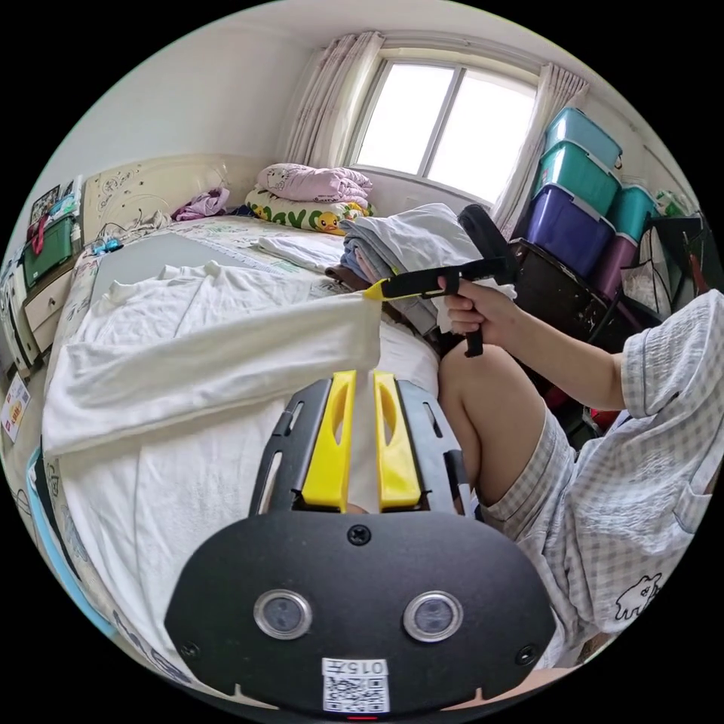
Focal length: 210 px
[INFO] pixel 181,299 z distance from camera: 13 in
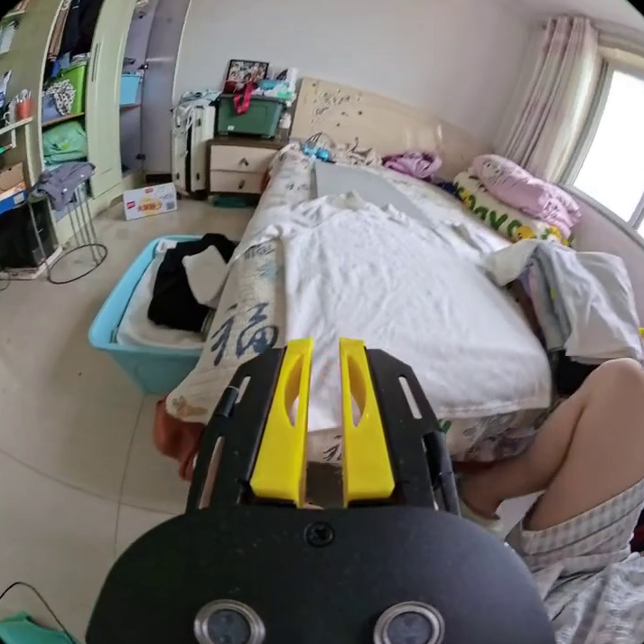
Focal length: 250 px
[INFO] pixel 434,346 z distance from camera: 15 in
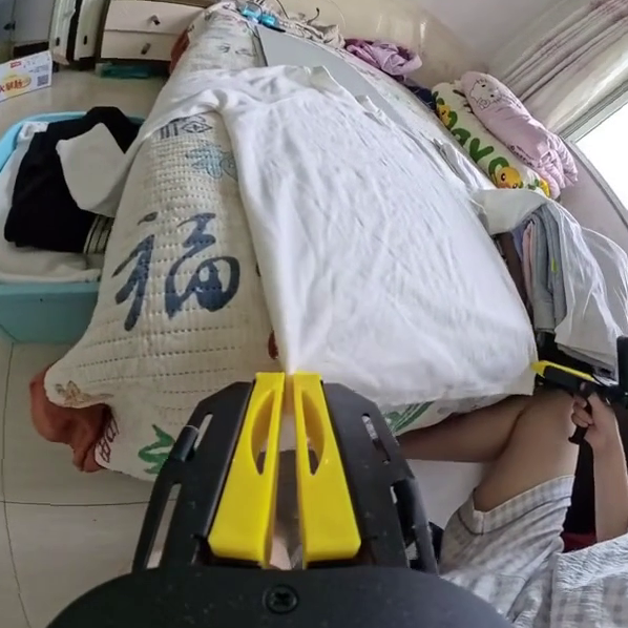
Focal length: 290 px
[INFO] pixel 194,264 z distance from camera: 8 in
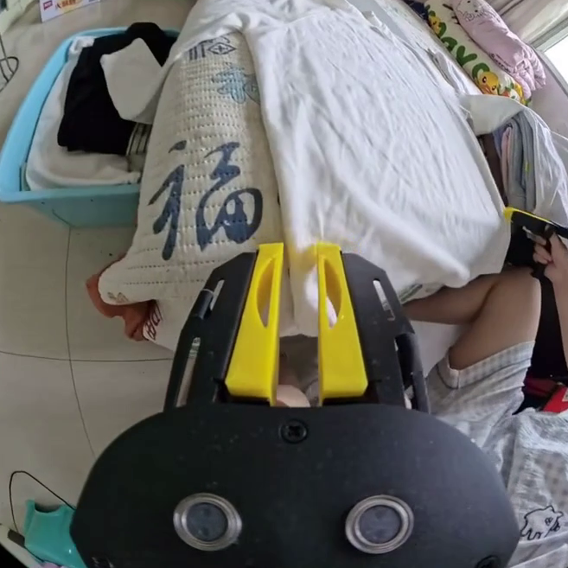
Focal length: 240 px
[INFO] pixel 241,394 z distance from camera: 3 in
